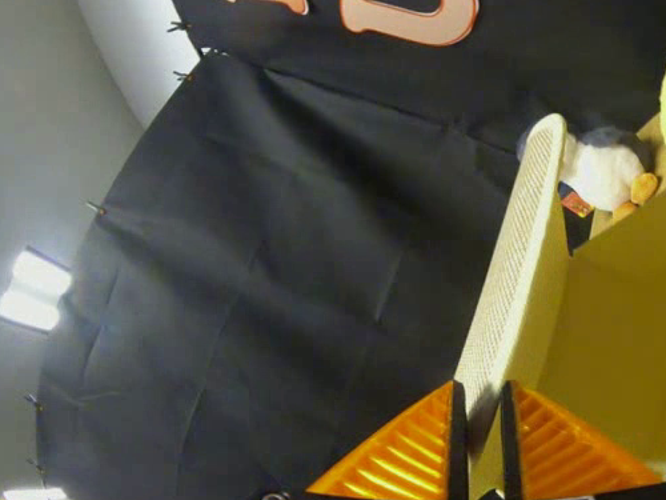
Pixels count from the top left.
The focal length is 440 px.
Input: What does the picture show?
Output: An orange gripper with black tips is at the edge of a pale, textured panel, with a white and dark plush toy behind it and a large black sheet in the background.
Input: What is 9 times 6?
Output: Nine times six is 54.
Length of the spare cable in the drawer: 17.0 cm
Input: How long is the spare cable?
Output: 17.0 cm
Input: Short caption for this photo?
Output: Orange gripper at a pale panel's edge
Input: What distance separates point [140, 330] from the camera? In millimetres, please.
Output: The camera is 1065 mm from point [140, 330].
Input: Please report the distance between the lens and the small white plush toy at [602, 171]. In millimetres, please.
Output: The depth is 494 mm.
